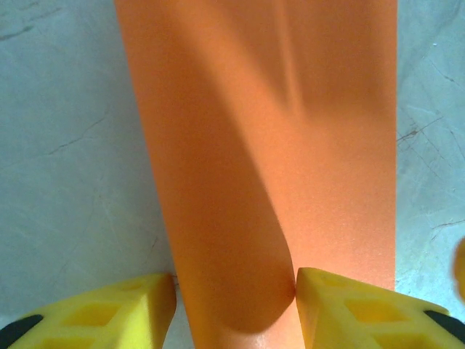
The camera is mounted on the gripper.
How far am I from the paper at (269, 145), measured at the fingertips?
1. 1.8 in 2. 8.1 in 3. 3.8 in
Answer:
1
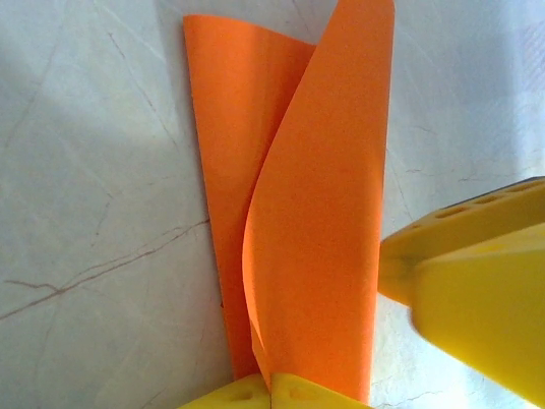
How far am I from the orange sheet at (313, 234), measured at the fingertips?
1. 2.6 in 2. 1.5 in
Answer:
2
